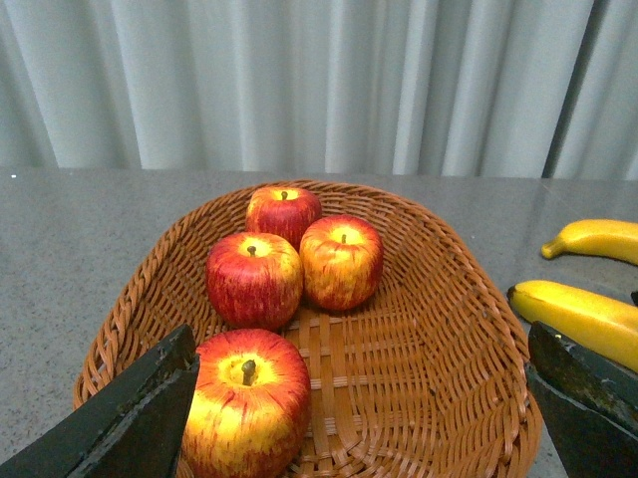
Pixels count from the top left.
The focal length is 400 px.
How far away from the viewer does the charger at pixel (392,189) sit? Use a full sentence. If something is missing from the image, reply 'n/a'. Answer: n/a
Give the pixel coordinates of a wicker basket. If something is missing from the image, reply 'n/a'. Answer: (439,330)
